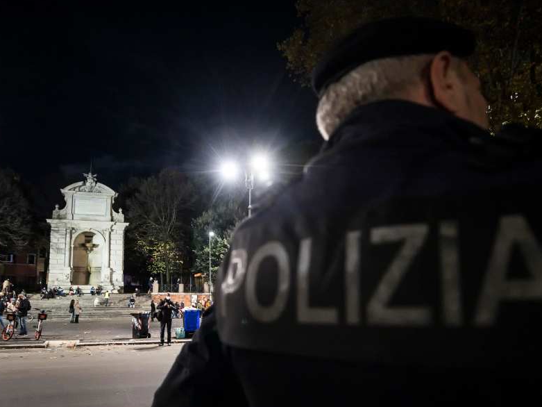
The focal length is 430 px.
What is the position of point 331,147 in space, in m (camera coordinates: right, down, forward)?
(0.18, -0.17, 1.34)

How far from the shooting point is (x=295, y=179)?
50.9 inches

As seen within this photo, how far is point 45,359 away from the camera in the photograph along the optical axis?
11.7 metres

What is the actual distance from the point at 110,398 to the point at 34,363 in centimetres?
543

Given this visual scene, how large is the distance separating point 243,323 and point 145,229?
46627mm

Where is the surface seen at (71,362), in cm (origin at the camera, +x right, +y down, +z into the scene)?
(-537, 428, 1100)

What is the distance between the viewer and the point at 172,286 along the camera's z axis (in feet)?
152

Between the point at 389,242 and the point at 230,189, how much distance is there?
46176mm

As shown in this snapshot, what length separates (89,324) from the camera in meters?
24.5

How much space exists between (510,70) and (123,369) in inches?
414

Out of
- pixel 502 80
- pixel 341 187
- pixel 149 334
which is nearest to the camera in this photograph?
pixel 341 187

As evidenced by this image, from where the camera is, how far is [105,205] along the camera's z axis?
42.3 m

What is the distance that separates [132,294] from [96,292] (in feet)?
9.92

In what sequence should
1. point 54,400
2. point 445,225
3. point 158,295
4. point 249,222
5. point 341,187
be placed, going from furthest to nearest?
point 158,295
point 54,400
point 249,222
point 341,187
point 445,225

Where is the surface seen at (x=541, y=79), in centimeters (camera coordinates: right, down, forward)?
(548, -252, 933)

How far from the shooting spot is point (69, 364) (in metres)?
10.6

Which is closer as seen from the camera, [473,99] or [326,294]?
[326,294]

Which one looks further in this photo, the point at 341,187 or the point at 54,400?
the point at 54,400

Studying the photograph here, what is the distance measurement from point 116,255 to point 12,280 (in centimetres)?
1849

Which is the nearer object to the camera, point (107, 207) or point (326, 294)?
point (326, 294)

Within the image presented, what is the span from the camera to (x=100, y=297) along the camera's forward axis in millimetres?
33943

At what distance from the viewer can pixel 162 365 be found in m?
10.4

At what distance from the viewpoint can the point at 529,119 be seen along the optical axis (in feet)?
29.1
